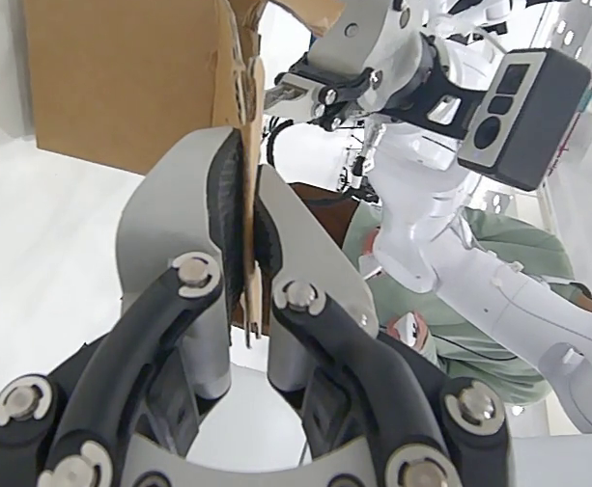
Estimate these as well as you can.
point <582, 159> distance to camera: 6.321 m
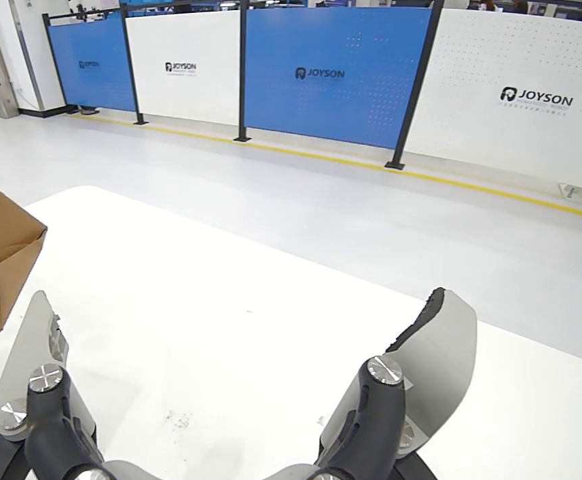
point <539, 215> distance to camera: 2.173 m
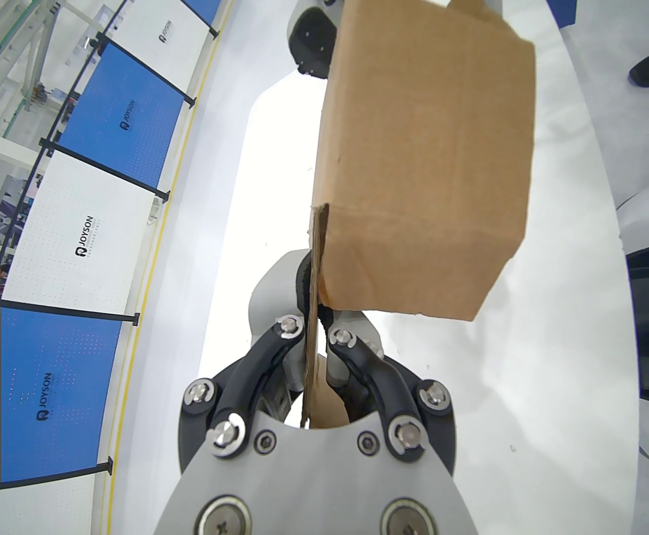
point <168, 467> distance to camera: 1.481 m
